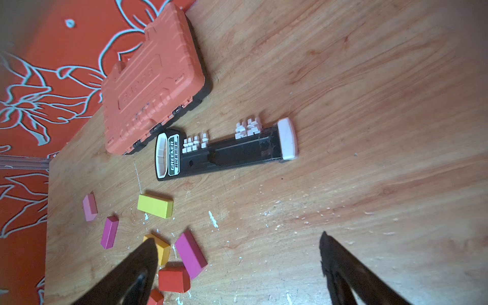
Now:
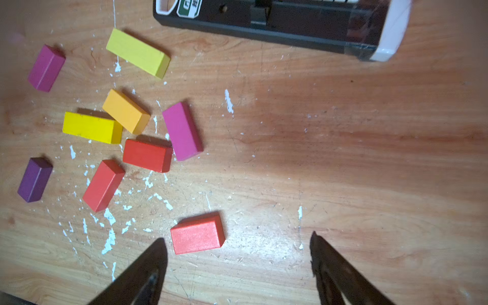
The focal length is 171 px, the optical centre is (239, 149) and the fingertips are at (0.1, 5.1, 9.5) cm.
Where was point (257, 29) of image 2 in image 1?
[212, 169]
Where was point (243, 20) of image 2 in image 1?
[204, 166]
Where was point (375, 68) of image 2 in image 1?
[292, 165]
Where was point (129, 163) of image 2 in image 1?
[163, 290]
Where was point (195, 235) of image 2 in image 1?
out of view
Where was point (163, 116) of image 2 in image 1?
[177, 244]
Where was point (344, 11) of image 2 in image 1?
[255, 141]
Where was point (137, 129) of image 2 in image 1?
[163, 260]
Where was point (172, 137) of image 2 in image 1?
[184, 261]
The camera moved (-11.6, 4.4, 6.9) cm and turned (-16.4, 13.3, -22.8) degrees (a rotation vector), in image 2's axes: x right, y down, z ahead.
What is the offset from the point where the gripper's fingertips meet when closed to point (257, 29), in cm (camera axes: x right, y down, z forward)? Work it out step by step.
In image 1: (212, 169)
Lens distortion: small
With the camera's turn undone = (212, 169) rotated by (16.4, -13.3, 22.8) degrees = (173, 99)
Disparity in x = 173 - 257 = -84 px
Pixels from centre = 173 - 239 = -66 px
Depth = (focal length × move right - pixels from centre × move ahead) / disparity = (171 × (-11.6) - (-66) × 6.9) / (-84) = (-1983.6 - (-455.4)) / (-84) = -1528.2 / (-84) = 18.2 cm
Right of the camera ≈ 1.9 cm
Down from the camera ≈ -11.9 cm
Offset = (right, down, depth) - fingertips = (1.9, -11.9, 18.2) - (0.1, 5.1, 9.5) = (1.8, -17.0, 8.7) cm
Would closing now pinch that exact spot? no
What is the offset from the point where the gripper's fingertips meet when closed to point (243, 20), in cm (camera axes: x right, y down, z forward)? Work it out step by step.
In image 1: (204, 166)
Lens distortion: small
With the camera's turn undone = (204, 166) rotated by (16.4, -13.3, 22.8) degrees = (165, 92)
Disparity in x = 165 - 243 = -78 px
Pixels from centre = 165 - 239 = -74 px
Depth = (focal length × move right - pixels from centre × move ahead) / disparity = (171 × (-11.6) - (-74) × 6.9) / (-78) = (-1983.6 - (-510.6)) / (-78) = -1473 / (-78) = 18.9 cm
Right of the camera ≈ 0.5 cm
Down from the camera ≈ -13.3 cm
Offset = (right, down, depth) - fingertips = (0.5, -13.3, 18.9) - (0.1, 5.1, 9.5) = (0.4, -18.4, 9.4) cm
Would closing now pinch that exact spot? no
